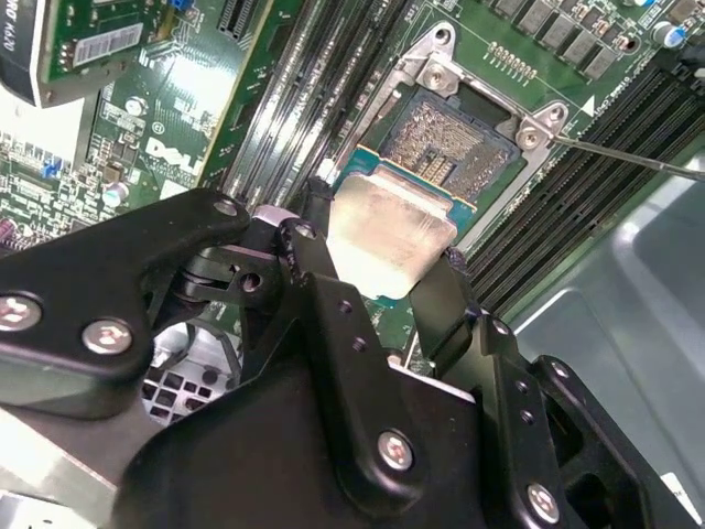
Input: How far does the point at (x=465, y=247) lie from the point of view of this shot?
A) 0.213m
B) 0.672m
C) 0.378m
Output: A
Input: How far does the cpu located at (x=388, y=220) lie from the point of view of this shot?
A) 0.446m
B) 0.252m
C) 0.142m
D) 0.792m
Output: C
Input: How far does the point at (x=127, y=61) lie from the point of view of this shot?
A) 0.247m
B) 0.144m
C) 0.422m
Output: B
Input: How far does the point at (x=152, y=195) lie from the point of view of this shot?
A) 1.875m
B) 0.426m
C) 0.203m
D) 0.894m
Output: C
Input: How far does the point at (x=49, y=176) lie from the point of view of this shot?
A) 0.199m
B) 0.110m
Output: A
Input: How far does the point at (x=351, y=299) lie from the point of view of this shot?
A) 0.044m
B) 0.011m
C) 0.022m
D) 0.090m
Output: D
